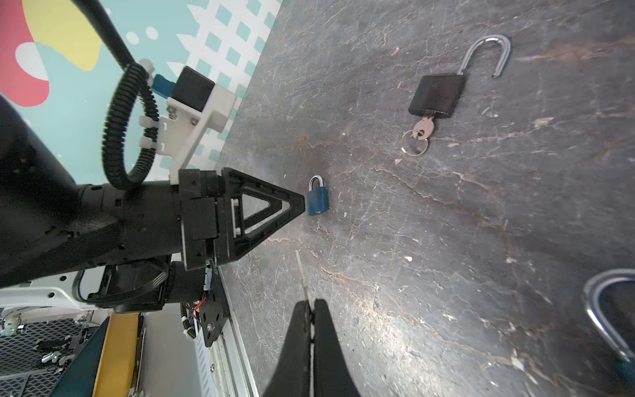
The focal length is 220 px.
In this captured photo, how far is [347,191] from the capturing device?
0.743ft

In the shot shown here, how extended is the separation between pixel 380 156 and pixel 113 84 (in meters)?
0.58

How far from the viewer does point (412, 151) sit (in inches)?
7.35

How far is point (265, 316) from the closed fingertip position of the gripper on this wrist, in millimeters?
210

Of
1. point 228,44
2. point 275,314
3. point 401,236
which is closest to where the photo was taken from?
point 401,236

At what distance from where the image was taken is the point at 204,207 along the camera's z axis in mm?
156

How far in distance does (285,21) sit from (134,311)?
53.3cm

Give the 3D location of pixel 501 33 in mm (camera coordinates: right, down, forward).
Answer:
(136, -105, 158)

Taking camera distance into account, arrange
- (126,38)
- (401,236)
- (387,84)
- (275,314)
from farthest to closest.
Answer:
(126,38)
(275,314)
(387,84)
(401,236)

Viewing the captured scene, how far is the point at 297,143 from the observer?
0.31m

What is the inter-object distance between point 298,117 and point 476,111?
0.22 metres

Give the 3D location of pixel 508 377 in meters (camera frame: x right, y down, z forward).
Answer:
(0.103, 0.092, 0.117)

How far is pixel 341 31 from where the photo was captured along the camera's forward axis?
30.1cm

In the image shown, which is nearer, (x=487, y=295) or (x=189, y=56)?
(x=487, y=295)

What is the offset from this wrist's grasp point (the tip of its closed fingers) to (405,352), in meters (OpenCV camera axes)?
(0.066, 0.055, 0.060)

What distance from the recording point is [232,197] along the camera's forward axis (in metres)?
0.17

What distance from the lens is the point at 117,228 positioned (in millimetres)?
149

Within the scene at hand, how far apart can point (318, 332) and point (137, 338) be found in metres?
0.80

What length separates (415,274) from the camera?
161mm

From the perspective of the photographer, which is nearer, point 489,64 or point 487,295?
point 487,295

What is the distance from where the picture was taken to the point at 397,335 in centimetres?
16.0

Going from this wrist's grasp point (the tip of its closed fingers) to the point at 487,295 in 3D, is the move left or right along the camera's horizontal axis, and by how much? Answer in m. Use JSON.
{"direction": "right", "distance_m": 0.104}

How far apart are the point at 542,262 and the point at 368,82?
20.1cm

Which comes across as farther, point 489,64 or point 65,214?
point 489,64

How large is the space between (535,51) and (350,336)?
23.1cm

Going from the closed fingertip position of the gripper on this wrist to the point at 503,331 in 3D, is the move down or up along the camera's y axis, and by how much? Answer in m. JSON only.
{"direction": "down", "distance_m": 0.023}

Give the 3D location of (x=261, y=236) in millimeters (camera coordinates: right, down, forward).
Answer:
(-43, 37, 188)
